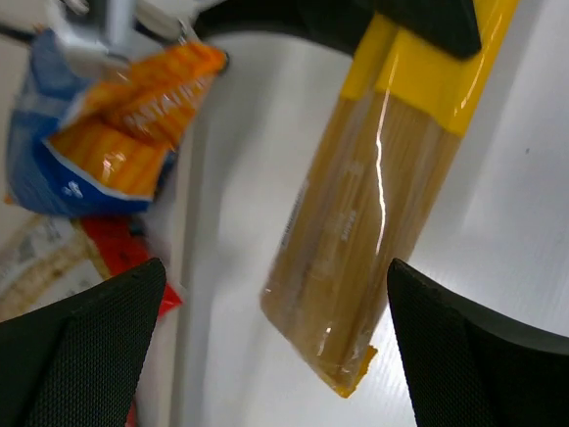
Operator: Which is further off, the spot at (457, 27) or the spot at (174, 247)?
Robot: The spot at (174, 247).
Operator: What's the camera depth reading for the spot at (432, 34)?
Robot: 167 mm.
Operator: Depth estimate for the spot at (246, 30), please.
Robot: 191 mm.
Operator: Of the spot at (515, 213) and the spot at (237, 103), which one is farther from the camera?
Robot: The spot at (237, 103).
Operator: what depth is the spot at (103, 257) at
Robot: 312 mm.
